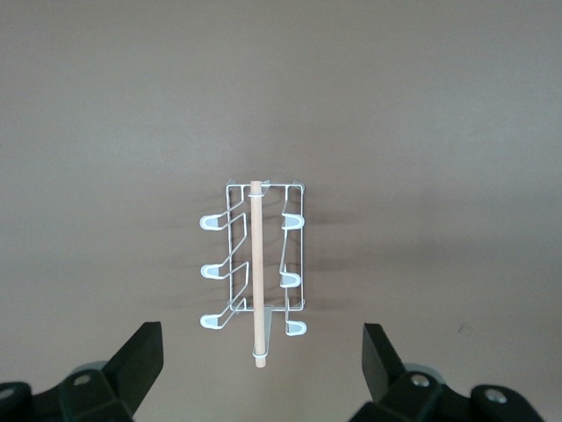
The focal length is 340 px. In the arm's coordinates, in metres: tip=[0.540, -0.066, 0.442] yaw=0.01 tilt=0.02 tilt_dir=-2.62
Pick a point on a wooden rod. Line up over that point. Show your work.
Wooden rod: at (256, 185)
Going straight down, the gripper lands at: (283, 225)
Gap right in the picture ~ -0.026 m
Gap up in the picture ~ 0.073 m
Picture right, in the arm's axes = (cos(yaw), sin(yaw)) = (cos(0.01), sin(0.01)) = (1.000, 0.010)
Picture up, in the arm's axes = (-sin(yaw), cos(yaw)) = (-0.010, 1.000)
Move = gap right * picture right + gap up * picture up = -0.026 * (1.000, 0.010) + 0.073 * (-0.010, 1.000) = (-0.027, 0.073) m
New position = tip + move = (0.540, -0.066) + (-0.027, 0.073) = (0.513, 0.007) m
Distance to move = sqrt((-0.027)**2 + 0.073**2) = 0.078 m
Lined up before moving (within 0.02 m)? 0.078 >= 0.02, so no
